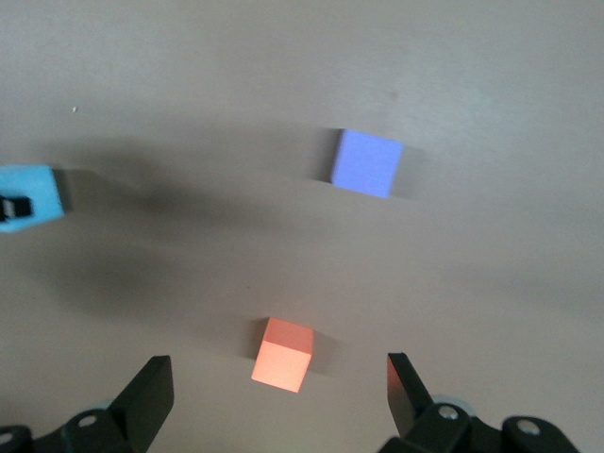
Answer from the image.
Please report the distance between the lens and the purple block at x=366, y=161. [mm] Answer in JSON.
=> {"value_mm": 379}
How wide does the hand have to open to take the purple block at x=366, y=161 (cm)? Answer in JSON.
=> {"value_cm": 6.7}
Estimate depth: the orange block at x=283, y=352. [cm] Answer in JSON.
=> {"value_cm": 44.8}
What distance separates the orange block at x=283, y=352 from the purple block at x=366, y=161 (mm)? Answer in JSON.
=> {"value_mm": 249}
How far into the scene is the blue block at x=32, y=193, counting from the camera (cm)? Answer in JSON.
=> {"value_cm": 40.6}
